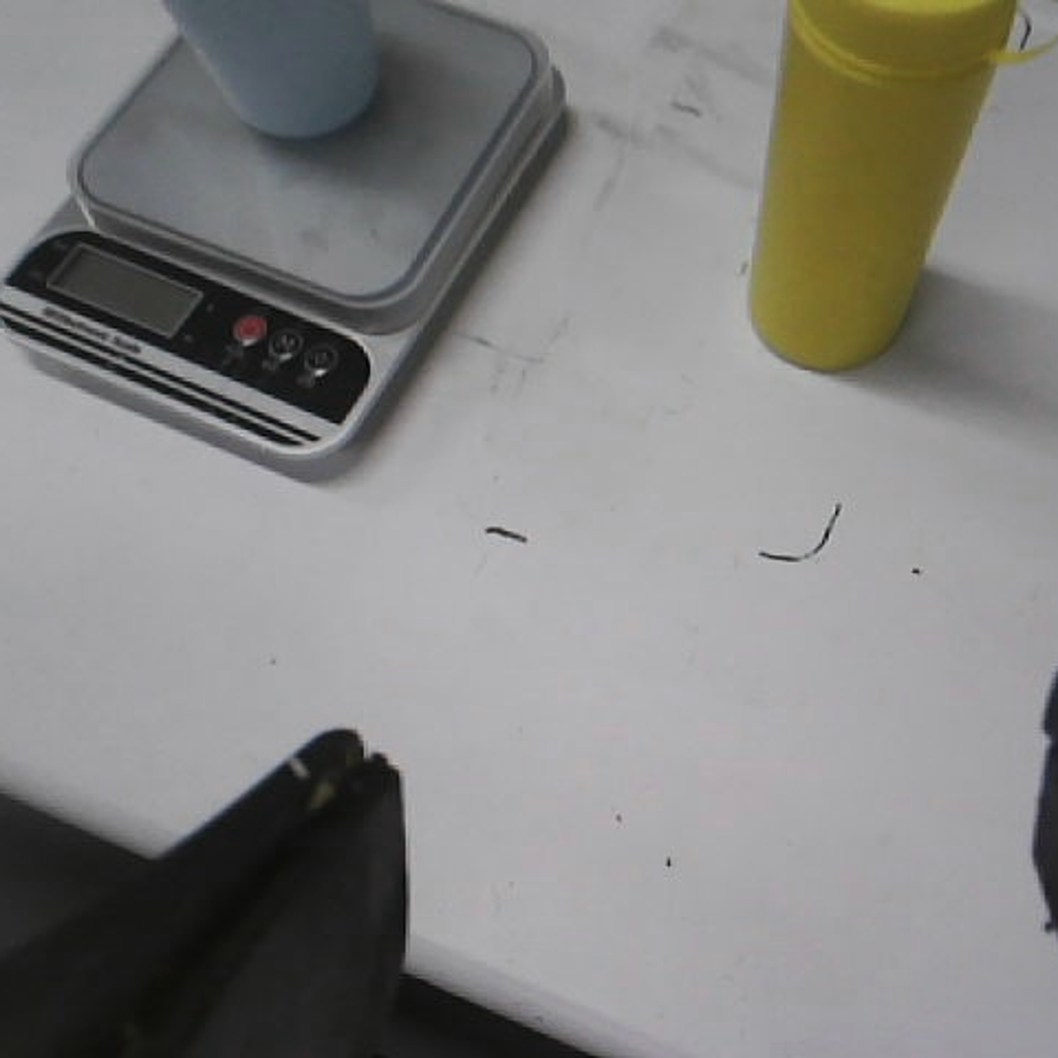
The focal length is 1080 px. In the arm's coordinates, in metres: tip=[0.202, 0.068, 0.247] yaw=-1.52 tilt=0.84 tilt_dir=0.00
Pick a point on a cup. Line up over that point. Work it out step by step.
Cup: at (294, 65)
Going straight down, the gripper lands at: (682, 976)
Error right in the image ≈ -0.129 m
Error up in the image ≈ 0.279 m
Image right, in the arm's axes = (cos(yaw), sin(yaw)) = (cos(-1.52), sin(-1.52)) = (0.051, -0.999)
Image up, in the arm's axes = (-sin(yaw), cos(yaw)) = (0.999, 0.051)
Move = error right × image right + error up × image up = -0.129 × (0.051, -0.999) + 0.279 × (0.999, 0.051) = (0.272, 0.143) m
Goal = tip + move = (0.202, 0.068) + (0.272, 0.143) = (0.474, 0.211) m
Length of the move = √(0.272² + 0.143²) = 0.307 m
Lined up before moving (within 0.02 m)? 0.307 ≥ 0.02, so no
